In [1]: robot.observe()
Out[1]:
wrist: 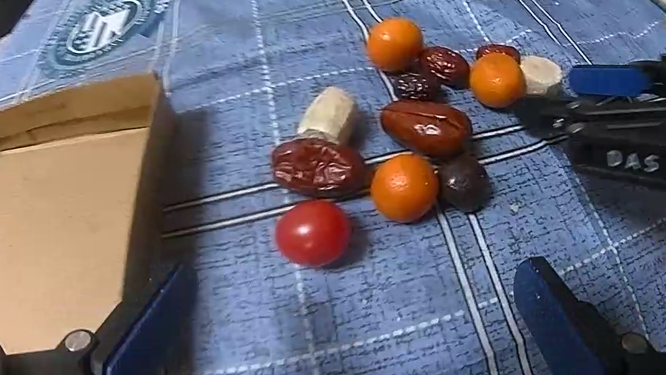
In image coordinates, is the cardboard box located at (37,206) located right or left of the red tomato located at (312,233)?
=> Left
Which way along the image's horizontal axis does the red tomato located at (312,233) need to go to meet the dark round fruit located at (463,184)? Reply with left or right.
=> Right
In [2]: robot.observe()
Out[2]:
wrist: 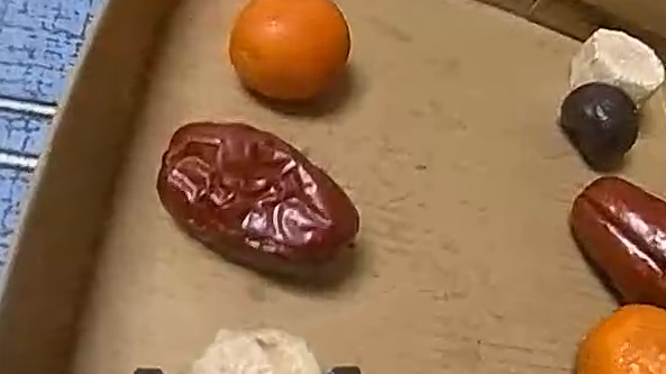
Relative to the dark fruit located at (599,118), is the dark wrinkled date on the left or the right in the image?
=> Left
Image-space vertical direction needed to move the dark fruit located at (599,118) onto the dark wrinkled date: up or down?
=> Down
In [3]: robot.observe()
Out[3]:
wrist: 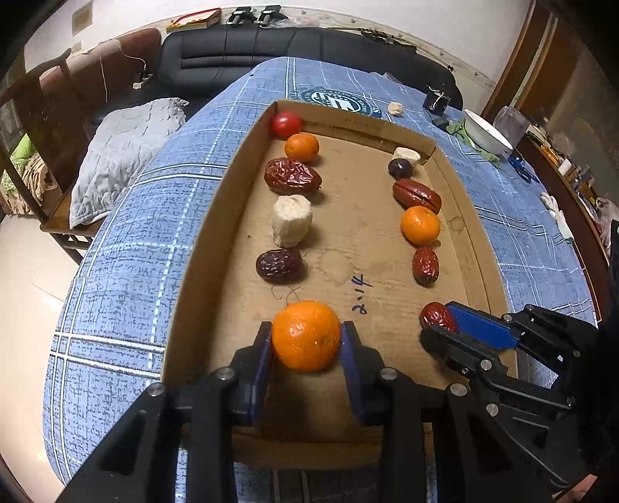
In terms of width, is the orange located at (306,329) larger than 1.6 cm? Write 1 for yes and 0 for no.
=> 1
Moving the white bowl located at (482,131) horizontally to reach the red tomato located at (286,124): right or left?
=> Left
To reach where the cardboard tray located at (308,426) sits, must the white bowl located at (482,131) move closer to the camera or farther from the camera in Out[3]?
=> Closer
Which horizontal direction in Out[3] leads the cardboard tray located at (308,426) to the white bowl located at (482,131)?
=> Right
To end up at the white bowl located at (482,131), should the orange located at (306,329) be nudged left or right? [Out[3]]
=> Right
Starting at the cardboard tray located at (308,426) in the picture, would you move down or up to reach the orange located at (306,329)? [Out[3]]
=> Up
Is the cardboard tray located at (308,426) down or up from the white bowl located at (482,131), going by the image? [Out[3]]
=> Down
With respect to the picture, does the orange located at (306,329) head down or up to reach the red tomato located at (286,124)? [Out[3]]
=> Up
